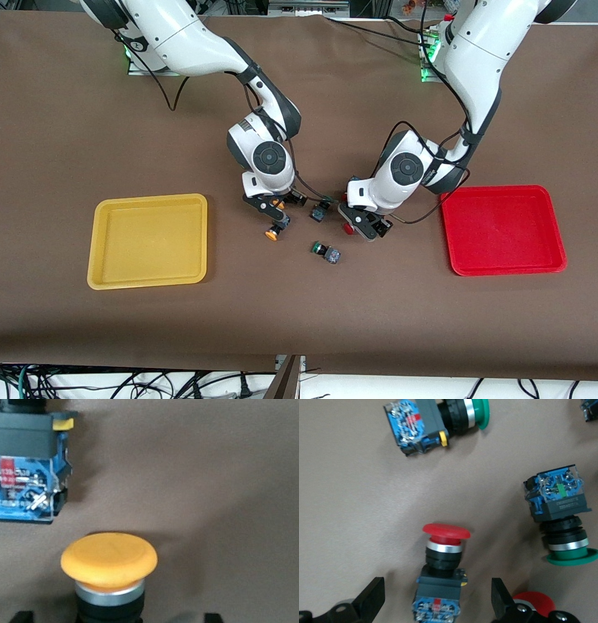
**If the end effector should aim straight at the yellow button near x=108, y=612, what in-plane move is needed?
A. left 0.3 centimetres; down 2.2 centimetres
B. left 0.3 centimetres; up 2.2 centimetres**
B

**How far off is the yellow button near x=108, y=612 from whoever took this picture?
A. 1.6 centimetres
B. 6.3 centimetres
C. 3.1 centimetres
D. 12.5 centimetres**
D

